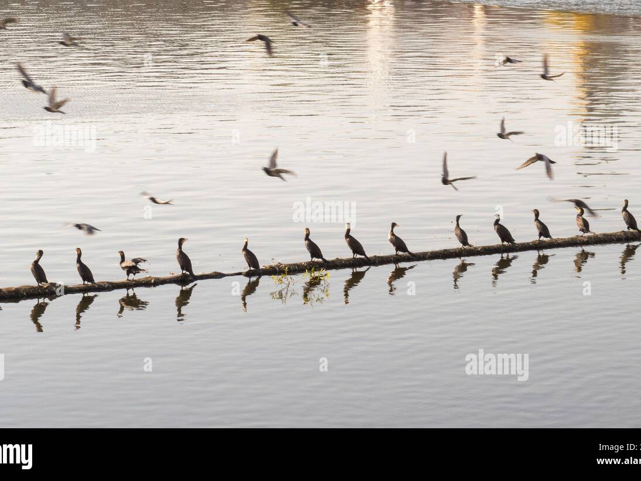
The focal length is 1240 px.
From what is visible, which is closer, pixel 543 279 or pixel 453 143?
pixel 543 279

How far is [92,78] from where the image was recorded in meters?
76.2

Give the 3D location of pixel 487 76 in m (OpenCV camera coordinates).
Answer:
(10.78, -10.55, 79.65)

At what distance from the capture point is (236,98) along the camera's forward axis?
225ft

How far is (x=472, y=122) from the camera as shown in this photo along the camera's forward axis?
201 ft

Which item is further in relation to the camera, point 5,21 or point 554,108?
point 554,108

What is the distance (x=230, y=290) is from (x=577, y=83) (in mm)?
47895

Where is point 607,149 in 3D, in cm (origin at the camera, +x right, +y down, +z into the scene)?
(1287, -409, 5537)

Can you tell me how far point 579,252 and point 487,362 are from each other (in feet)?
35.8

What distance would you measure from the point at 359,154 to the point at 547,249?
17.3 meters

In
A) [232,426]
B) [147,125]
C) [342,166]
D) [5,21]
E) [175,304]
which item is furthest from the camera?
[147,125]

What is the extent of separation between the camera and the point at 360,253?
34.1 meters

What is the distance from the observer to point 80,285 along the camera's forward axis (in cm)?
3158

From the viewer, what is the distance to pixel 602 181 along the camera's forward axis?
157 ft

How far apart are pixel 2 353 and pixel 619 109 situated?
151 ft

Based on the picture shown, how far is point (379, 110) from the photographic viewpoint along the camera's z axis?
2588 inches

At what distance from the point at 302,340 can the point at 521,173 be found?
23228mm

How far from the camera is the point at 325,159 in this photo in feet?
170

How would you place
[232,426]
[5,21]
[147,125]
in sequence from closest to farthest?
[232,426] < [5,21] < [147,125]

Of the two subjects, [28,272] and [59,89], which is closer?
[28,272]

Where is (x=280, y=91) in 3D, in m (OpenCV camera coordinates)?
(-2.33, -8.75, 72.57)

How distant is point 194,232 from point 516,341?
13914 mm

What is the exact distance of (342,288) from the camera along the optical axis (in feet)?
108
